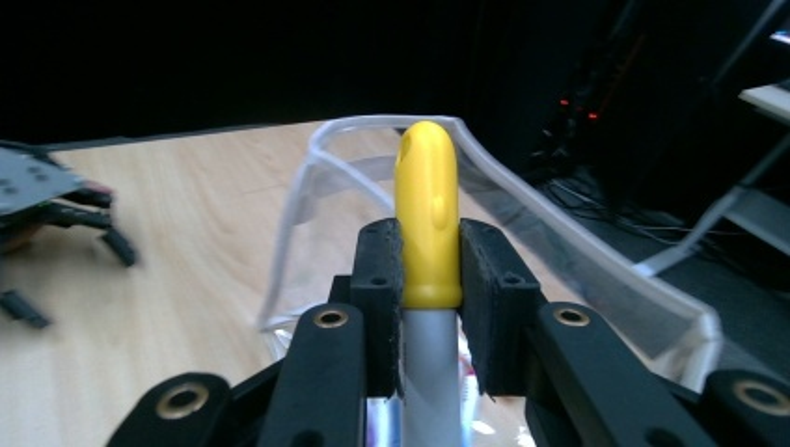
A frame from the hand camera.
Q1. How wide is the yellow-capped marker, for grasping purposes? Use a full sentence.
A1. The yellow-capped marker is approximately 1.5 centimetres in width.

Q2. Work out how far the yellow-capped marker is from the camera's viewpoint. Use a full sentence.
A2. From the lens, the yellow-capped marker is about 10.7 centimetres away.

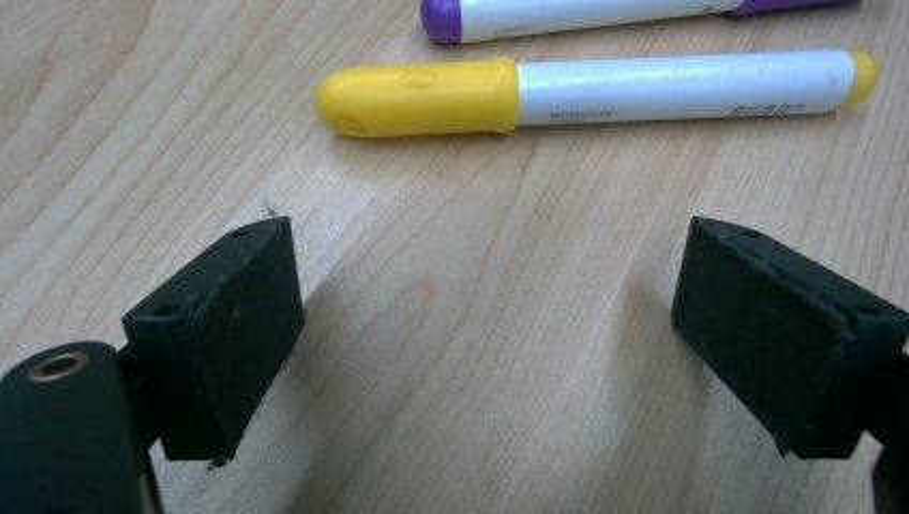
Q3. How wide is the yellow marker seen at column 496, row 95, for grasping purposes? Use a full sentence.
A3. The yellow marker seen at column 496, row 95 is approximately 1.4 centimetres in width.

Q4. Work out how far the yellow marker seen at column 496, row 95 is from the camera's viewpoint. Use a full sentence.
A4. From the lens, the yellow marker seen at column 496, row 95 is about 10.5 centimetres away.

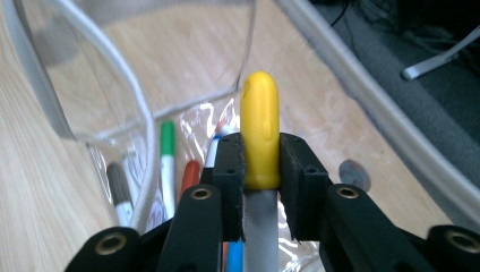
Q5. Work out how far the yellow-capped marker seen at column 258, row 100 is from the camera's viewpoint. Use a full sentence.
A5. From the lens, the yellow-capped marker seen at column 258, row 100 is about 10.5 centimetres away.

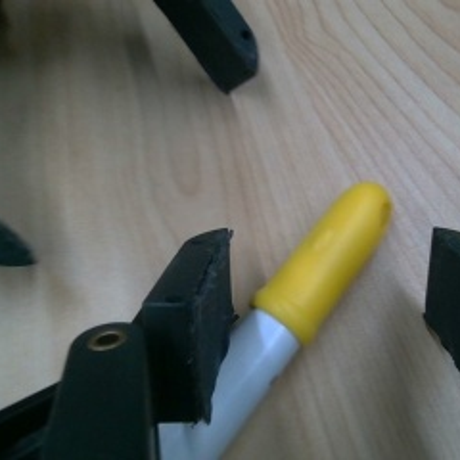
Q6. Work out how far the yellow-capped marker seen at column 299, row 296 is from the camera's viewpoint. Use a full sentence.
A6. From the lens, the yellow-capped marker seen at column 299, row 296 is about 9.3 centimetres away.

